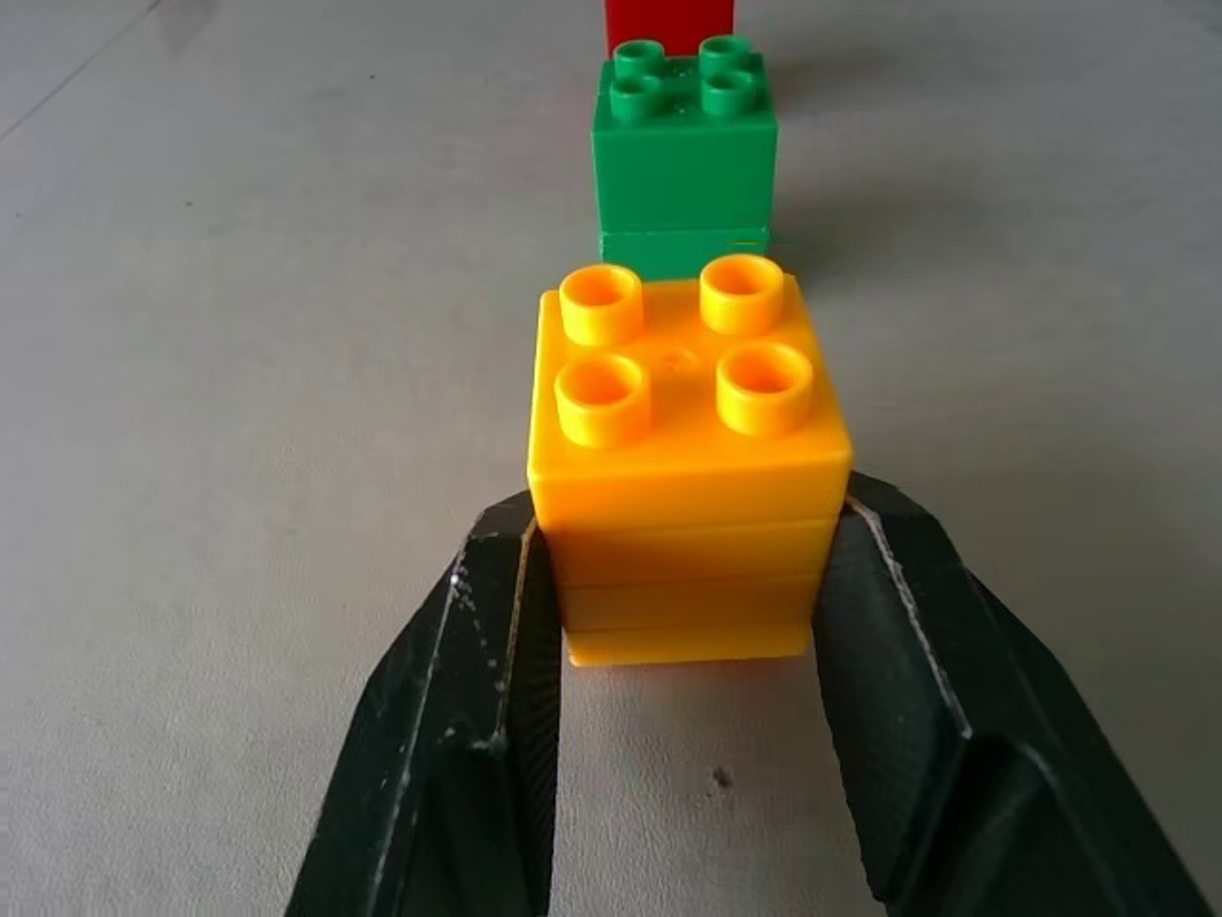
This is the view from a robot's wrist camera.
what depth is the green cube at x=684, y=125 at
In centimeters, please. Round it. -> about 13 centimeters
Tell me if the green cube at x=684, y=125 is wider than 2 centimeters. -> yep
